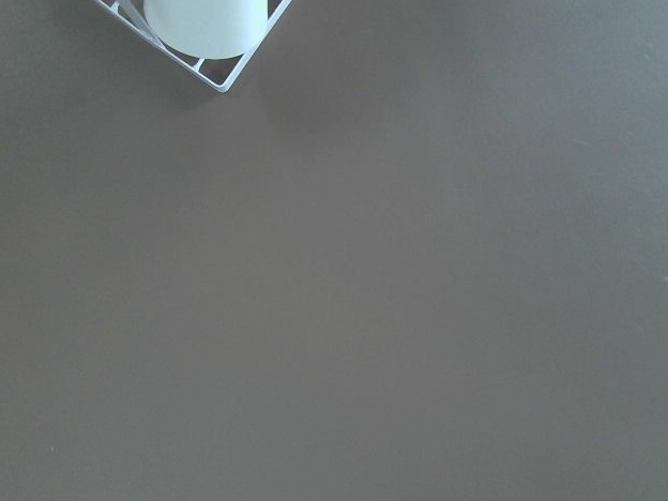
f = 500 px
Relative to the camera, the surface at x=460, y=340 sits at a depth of 415 mm.
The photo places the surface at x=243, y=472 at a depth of 408 mm.
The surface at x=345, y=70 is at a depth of 409 mm.
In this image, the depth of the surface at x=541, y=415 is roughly 418 mm.
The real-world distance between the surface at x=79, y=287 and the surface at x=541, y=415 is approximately 395 mm.
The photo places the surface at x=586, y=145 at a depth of 418 mm.
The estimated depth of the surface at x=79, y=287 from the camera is 401 mm.
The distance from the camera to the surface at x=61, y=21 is 399 mm.
